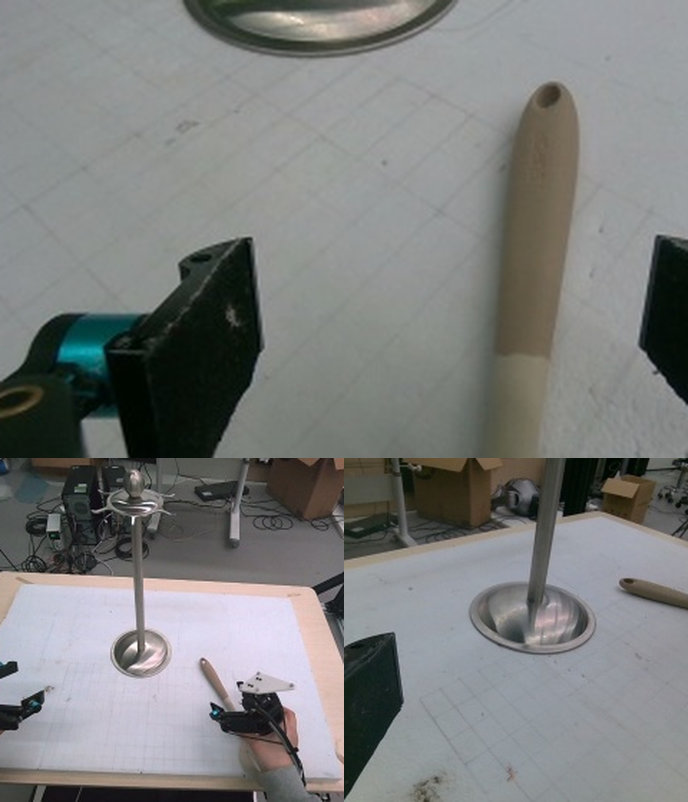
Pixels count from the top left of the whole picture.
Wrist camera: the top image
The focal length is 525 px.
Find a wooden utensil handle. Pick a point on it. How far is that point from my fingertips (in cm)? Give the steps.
Where the fingertips would meet: pixel (438, 279), depth ≈ 11.2 cm
Wooden utensil handle: pixel (537, 260), depth ≈ 16.8 cm
Ahead = object depth - fingertip depth = 16.8 - 11.2 = 5.6 cm
Right of the fingertips ≈ 3.6 cm
Down from the fingertips ≈ -0.3 cm
Distance = √(ahead² + right² + down²) = √(5.6² + 3.6² + (-0.3)²) = 6.7 cm
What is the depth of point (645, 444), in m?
0.143
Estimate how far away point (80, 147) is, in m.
0.207
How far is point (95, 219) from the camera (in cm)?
18.6
